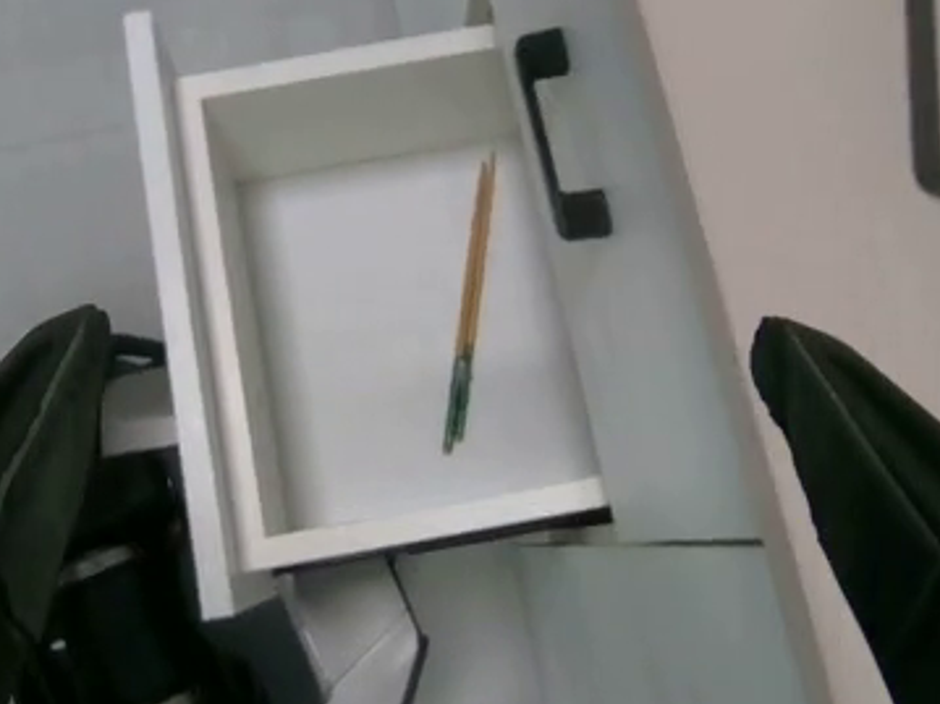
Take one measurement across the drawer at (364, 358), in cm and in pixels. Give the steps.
Real span ~ 32.4 cm
Edge pixels: (305, 58), (402, 545)
Span in the image = sqrt((402 - 305)**2 + (545 - 58)**2) = 497 px
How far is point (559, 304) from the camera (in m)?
0.675
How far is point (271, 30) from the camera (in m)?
1.176
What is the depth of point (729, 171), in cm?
26.1
